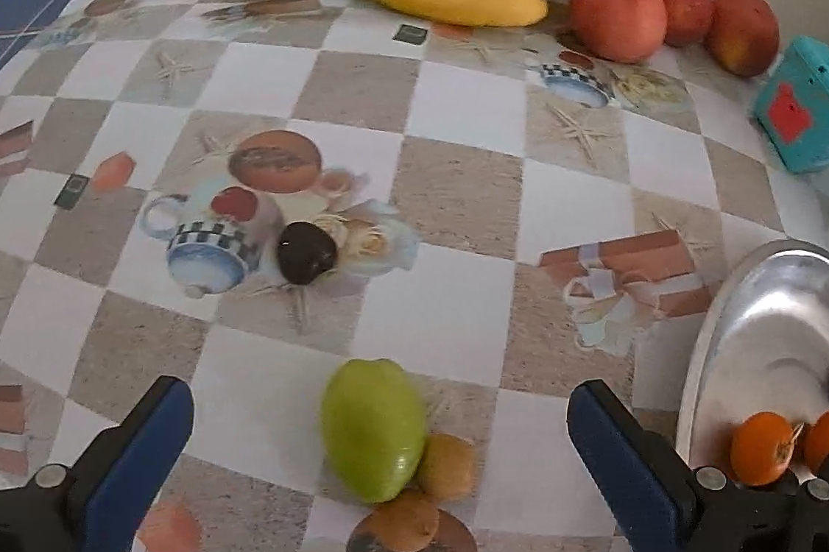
In real life, the bigger of the dark fruit located at (x=305, y=255) and the green fruit located at (x=370, y=411) is the green fruit.
Along the image's vertical axis, the small brown fruit located at (x=403, y=525) is displaced from the dark fruit located at (x=305, y=255) in this direction: down.
In image terms, the vertical direction the small brown fruit located at (x=403, y=525) must move to reach the green fruit located at (x=370, y=411) is up.
